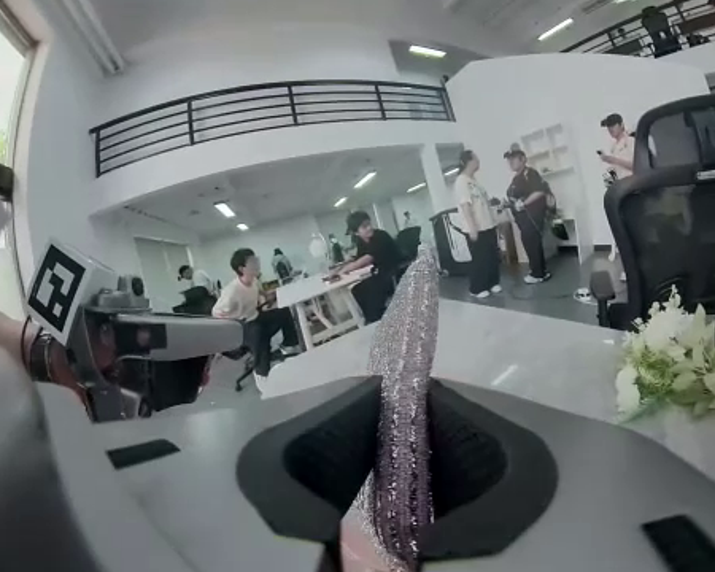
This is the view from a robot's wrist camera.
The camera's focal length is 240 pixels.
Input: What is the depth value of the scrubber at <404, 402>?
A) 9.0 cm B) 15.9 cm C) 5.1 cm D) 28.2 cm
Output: A) 9.0 cm
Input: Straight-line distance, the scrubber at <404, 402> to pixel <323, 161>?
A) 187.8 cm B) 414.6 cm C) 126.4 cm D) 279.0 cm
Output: B) 414.6 cm
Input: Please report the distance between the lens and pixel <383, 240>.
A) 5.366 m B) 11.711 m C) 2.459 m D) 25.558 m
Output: C) 2.459 m
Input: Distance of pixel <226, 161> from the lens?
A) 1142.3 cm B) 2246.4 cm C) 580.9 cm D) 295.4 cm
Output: D) 295.4 cm
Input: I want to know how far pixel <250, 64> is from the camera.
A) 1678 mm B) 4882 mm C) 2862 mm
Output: C) 2862 mm
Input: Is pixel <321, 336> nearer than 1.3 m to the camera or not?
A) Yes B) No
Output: B) No
